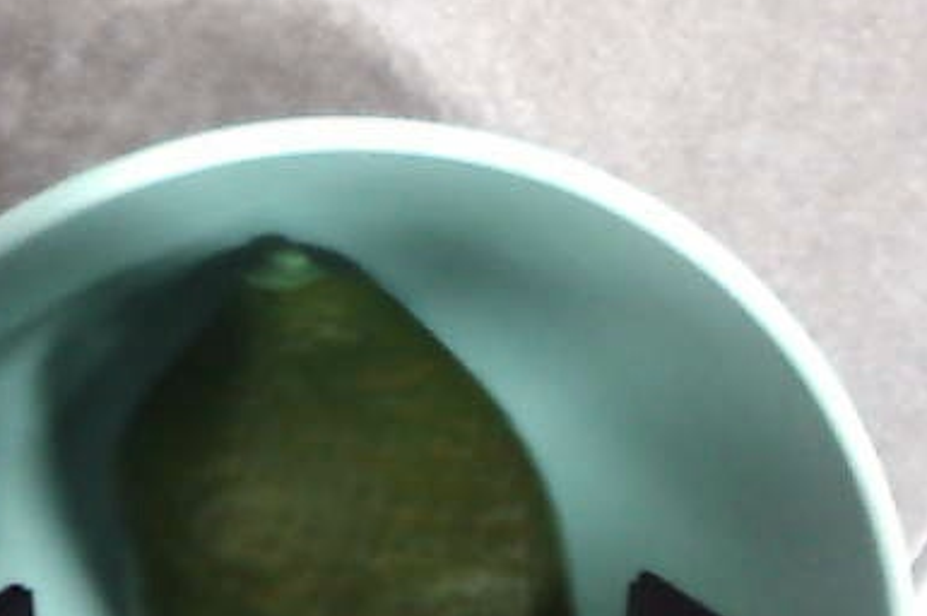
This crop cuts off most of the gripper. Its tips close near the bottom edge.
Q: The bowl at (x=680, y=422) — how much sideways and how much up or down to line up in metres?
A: 0.041 to the right and 0.016 up
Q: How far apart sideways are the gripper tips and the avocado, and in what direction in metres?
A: 0.001 to the right
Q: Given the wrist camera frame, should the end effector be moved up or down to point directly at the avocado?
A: up
